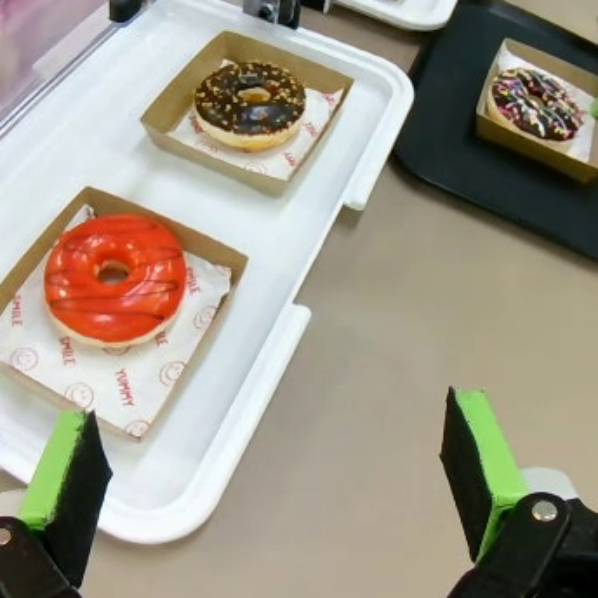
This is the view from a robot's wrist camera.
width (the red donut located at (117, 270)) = 0.090 metres
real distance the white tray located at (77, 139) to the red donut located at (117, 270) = 0.159 metres
